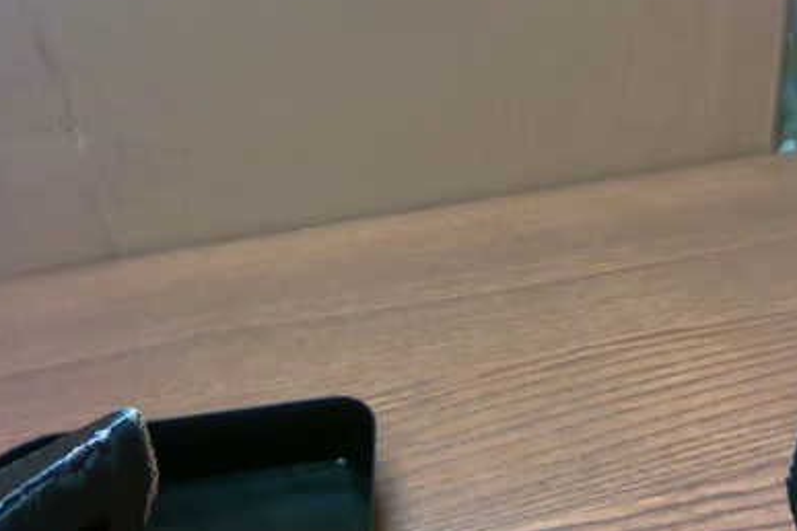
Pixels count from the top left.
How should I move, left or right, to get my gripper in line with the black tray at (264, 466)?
Left

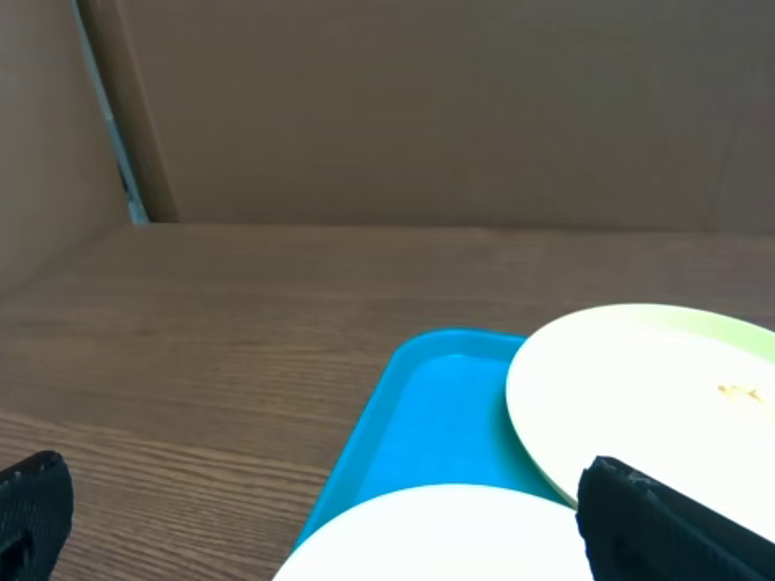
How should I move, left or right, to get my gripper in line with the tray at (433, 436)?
Right

